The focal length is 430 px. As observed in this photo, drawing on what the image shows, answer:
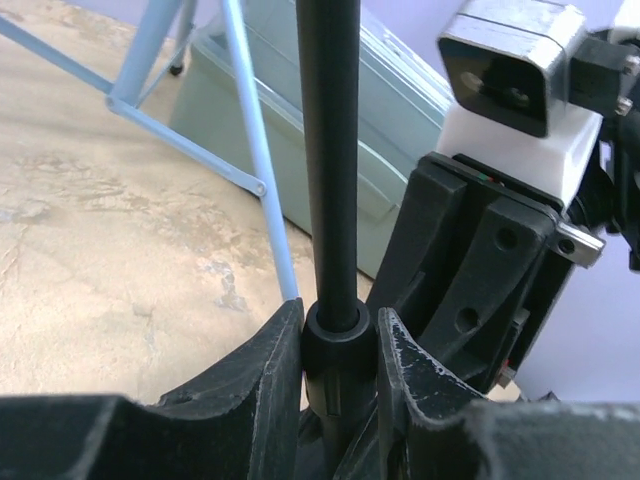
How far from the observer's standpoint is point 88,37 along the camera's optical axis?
53.6cm

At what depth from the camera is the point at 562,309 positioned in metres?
0.59

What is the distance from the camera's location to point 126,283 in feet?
1.10

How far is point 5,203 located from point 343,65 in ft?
1.09

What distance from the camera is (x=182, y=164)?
1.552 ft

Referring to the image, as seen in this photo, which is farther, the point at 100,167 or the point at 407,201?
the point at 100,167

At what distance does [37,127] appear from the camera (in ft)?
1.28

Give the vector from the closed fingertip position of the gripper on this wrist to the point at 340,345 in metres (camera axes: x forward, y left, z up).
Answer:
(-0.028, 0.002, -0.004)

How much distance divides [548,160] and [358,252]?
1.193 ft

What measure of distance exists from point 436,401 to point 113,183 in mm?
391

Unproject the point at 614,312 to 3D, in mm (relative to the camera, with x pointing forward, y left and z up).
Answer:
(546, -401, -99)

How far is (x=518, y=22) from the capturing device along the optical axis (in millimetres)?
128

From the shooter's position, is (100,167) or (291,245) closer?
(100,167)

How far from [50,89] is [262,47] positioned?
0.668ft

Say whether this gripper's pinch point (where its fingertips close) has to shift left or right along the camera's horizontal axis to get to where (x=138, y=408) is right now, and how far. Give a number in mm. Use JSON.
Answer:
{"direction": "left", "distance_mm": 25}

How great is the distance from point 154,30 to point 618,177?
32.2 centimetres

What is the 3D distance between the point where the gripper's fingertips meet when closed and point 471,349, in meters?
0.07

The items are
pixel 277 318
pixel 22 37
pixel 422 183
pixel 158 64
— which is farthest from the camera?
pixel 158 64

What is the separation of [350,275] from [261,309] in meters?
0.30

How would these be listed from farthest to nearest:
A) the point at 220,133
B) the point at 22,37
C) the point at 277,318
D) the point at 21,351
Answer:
the point at 220,133
the point at 22,37
the point at 21,351
the point at 277,318

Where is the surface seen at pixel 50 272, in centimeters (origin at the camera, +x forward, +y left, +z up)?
(30.7, 17.9, -2.2)

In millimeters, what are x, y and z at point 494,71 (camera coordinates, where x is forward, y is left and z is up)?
(136, -57, 55)

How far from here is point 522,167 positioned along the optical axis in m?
0.15

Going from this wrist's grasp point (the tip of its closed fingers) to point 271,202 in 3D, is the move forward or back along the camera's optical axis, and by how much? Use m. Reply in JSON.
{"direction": "forward", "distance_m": 0.182}

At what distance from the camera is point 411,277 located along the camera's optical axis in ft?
0.55

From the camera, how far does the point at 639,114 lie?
0.616ft

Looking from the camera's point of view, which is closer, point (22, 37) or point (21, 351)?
point (21, 351)
